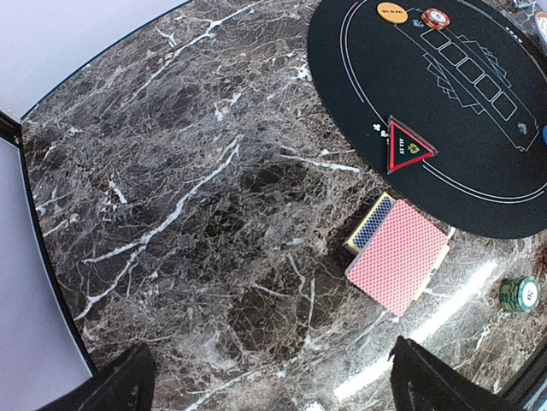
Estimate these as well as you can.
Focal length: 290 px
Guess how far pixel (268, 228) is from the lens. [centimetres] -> Approximately 29 cm.
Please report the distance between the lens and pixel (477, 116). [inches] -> 12 in or so.
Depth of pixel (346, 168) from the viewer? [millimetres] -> 300 mm, roughly.
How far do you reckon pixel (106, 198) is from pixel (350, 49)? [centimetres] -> 36 cm
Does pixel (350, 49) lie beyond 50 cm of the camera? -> no
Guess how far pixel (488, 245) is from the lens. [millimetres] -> Its depth is about 266 mm.
